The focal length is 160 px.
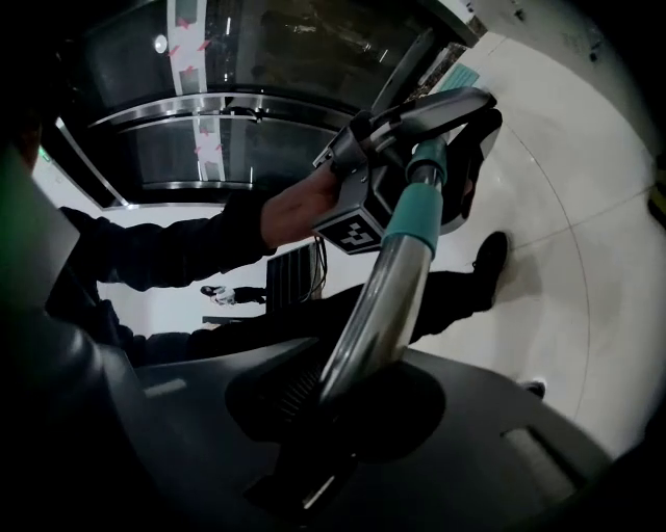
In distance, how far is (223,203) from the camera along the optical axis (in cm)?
141.1

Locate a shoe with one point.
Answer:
(490, 254)

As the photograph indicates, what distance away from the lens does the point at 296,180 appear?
59.20 inches
